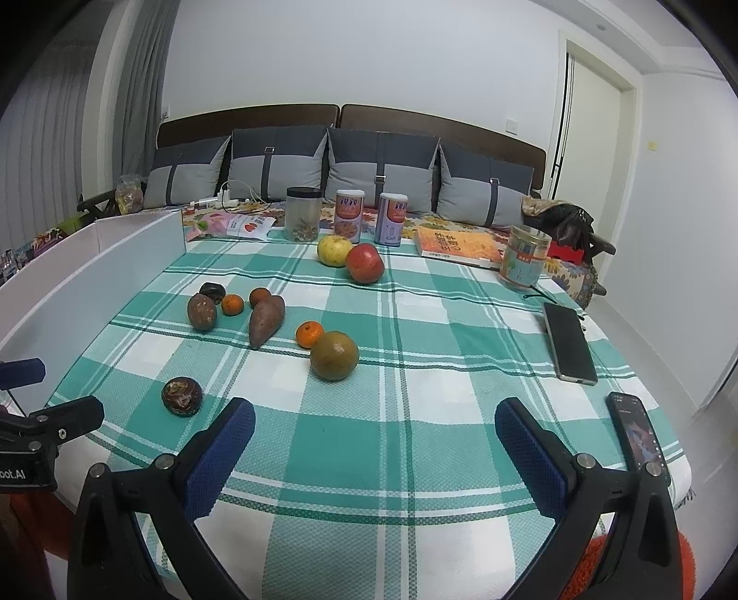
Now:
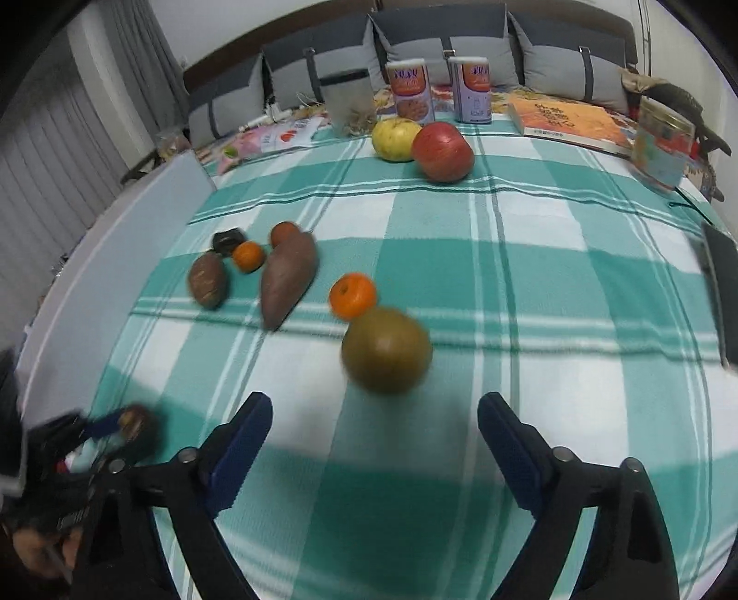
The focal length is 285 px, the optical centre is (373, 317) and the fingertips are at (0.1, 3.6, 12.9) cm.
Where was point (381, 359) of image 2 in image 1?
[336, 351]
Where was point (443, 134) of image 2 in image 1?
[367, 252]
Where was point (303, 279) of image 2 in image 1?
[277, 322]
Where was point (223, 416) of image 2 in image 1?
[217, 396]
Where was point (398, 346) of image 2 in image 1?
[346, 349]
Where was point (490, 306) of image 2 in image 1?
[387, 347]
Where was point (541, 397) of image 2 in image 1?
[417, 384]
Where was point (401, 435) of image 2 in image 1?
[342, 400]
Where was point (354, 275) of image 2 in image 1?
[313, 322]
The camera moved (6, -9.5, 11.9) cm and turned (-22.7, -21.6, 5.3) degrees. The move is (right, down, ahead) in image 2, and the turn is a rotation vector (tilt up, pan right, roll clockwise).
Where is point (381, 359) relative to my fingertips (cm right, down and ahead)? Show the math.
In image 1: (336, 351)
Lens distortion: small
With the camera's turn undone = (336, 351) rotated by (22.7, 21.6, -5.3) degrees = (445, 232)
Shift in y = 232 − 359 = -127 px
Pixels from centre = 232 − 317 = -85 px
Depth = (focal length × move down − pixels from centre × move ahead) ÷ shift = (285 × (-9.5) − (-85) × 11.9) ÷ (-127) = (-2707.5 − (-1011.5)) ÷ (-127) = -1696 ÷ (-127) = 13.4 cm
Right of the camera = (x − centre x) × depth ÷ focal length = (381 − 373) × 13.4 ÷ 285 = 0.4 cm
Down from the camera = (y − centre y) × depth ÷ focal length = (359 − 317) × 13.4 ÷ 285 = 2.0 cm
Offset = (right, down, depth) − fingertips = (0.4, 2.0, 13.4) − (0.1, 3.6, 12.9) = (0.3, -1.6, 0.5) cm
Would the fingertips close on that exact spot? maybe
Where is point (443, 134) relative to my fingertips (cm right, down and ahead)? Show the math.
In image 1: (367, 252)
Lens distortion: too large to triangulate
Estimated depth ≈ 22.8 cm
Right of the camera ≈ 6.8 cm
Down from the camera ≈ -17.7 cm
Offset = (right, down, depth) − fingertips = (6.8, -17.7, 22.8) − (0.1, 3.6, 12.9) = (6.7, -21.3, 9.9) cm
Would the fingertips close on that exact spot? no
